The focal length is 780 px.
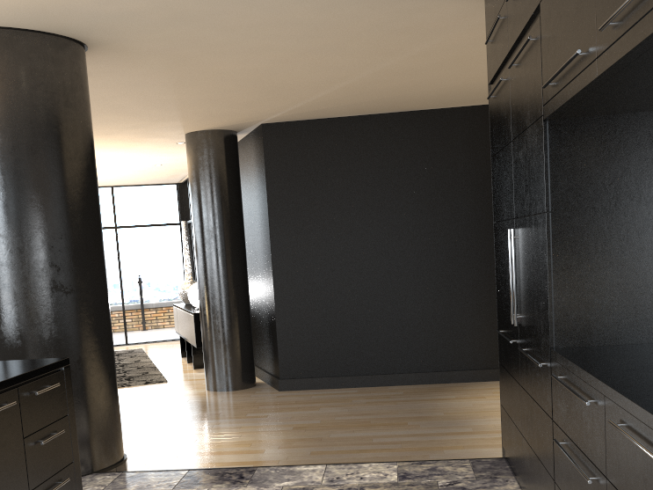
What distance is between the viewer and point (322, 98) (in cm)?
695

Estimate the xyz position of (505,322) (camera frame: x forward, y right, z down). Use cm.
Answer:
(394, 91, 39)

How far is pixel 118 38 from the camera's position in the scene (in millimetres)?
4654

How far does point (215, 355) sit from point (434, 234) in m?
2.62

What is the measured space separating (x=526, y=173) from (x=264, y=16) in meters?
1.93

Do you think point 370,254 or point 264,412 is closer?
point 264,412

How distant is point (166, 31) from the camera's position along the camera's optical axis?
4.58 m

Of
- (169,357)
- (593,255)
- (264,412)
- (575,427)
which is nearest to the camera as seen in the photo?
(575,427)

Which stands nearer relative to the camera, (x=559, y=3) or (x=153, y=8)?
(x=559, y=3)

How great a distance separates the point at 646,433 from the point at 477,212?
6.15 m

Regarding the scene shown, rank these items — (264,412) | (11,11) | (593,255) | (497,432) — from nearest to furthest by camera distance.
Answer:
(593,255) < (11,11) < (497,432) < (264,412)

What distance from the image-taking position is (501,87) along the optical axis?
3800 millimetres

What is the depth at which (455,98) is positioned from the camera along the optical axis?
292 inches

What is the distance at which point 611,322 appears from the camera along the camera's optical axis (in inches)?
111

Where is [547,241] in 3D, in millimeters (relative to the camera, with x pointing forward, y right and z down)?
(2847, 798, -10)

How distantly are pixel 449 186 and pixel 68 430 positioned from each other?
5408mm

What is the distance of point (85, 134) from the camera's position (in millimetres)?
4637

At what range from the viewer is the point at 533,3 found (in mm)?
2964

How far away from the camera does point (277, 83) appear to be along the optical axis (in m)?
6.18

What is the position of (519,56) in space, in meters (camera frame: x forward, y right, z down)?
(3.27, 0.78, -0.75)

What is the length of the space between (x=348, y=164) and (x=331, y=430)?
9.62ft

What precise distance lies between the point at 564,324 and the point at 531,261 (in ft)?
1.33

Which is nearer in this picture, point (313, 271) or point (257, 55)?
point (257, 55)
